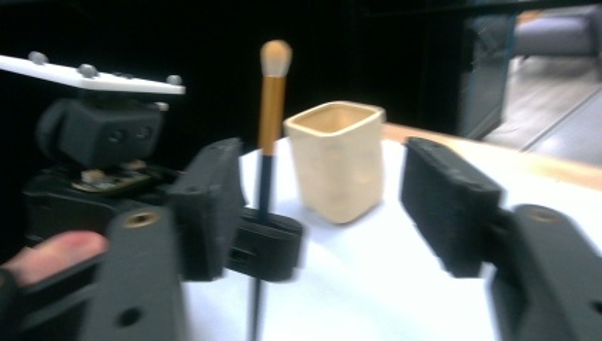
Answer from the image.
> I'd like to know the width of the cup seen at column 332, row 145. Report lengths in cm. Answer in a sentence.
The span of the cup seen at column 332, row 145 from edge to edge is 9 cm.
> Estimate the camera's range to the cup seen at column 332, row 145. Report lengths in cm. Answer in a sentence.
The cup seen at column 332, row 145 sits 29 cm from the camera.
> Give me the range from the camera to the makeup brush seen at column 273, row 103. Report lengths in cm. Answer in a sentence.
The makeup brush seen at column 273, row 103 is at a depth of 14 cm.
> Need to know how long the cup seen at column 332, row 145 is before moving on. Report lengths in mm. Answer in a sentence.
The span of the cup seen at column 332, row 145 along its longest direction is 138 mm.
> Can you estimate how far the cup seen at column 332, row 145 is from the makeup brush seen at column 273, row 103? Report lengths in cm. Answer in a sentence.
The straight-line distance between the makeup brush seen at column 273, row 103 and the cup seen at column 332, row 145 is 15 cm.
